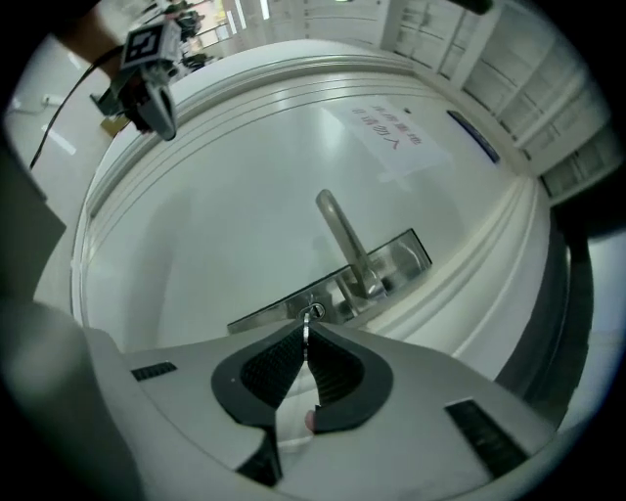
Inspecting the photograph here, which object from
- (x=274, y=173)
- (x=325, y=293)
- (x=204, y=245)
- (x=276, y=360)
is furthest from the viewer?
(x=274, y=173)

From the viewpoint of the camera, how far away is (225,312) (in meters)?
0.201

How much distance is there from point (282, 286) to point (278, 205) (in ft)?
0.434

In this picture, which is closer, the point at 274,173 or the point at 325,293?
the point at 325,293

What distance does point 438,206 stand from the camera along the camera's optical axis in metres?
0.232

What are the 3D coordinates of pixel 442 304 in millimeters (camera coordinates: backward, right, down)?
(-158, 180, 77)

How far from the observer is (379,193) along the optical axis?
0.794ft

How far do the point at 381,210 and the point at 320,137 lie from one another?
0.212 meters

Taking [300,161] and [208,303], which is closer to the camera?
[208,303]

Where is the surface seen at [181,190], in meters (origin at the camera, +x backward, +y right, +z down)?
(-0.262, -0.304, -0.137)

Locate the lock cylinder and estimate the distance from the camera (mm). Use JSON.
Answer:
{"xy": [314, 311], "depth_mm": 193}

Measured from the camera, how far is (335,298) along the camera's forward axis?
7.70 inches

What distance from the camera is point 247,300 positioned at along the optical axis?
206mm

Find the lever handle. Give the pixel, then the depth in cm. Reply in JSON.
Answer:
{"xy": [343, 235], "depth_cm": 15.5}

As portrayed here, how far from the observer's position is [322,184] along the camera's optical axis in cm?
24.9

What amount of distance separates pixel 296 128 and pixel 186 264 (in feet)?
1.229

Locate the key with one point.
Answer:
(305, 338)

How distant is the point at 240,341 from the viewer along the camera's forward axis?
0.209ft

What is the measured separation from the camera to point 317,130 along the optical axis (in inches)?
11.28

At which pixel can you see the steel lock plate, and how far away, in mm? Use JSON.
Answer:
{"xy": [406, 256], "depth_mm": 210}

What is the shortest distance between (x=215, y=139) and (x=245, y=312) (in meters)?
0.432
